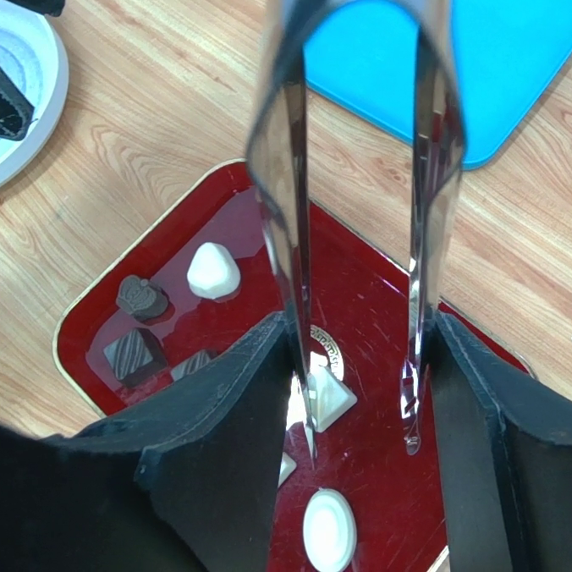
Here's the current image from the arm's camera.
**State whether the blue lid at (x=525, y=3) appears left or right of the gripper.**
Right.

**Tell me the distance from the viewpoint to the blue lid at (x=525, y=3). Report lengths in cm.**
About 38.7 cm.

